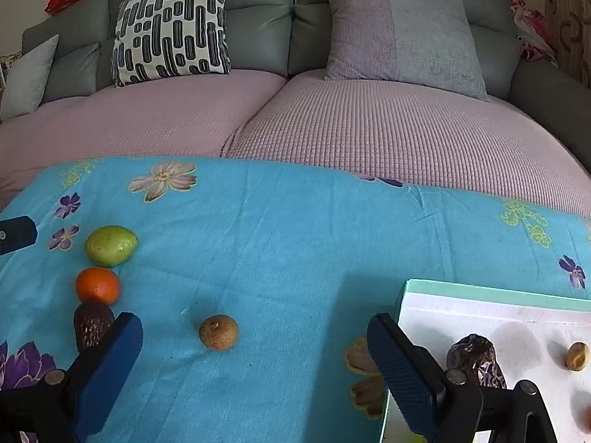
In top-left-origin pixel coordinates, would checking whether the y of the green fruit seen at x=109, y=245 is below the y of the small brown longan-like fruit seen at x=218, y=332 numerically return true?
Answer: Yes
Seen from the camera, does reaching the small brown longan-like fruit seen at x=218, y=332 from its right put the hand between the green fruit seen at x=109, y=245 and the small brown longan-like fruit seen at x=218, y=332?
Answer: No
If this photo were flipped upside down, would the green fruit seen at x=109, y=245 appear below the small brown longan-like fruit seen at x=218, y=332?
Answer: Yes
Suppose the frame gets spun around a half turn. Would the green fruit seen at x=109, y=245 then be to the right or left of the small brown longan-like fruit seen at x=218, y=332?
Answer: Right
